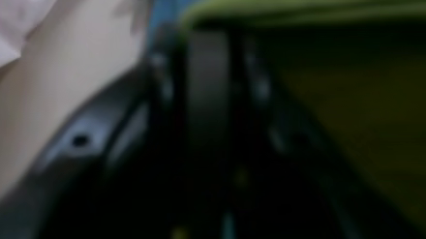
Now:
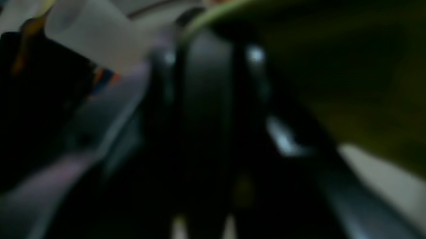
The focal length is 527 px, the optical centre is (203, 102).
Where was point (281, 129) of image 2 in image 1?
on the gripper
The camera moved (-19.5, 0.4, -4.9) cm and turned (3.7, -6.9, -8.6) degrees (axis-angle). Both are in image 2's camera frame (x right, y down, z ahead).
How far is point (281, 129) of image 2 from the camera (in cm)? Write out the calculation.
Match in image 1: it moves with the camera, so can't triangulate
Estimated depth ≈ 8.7 cm
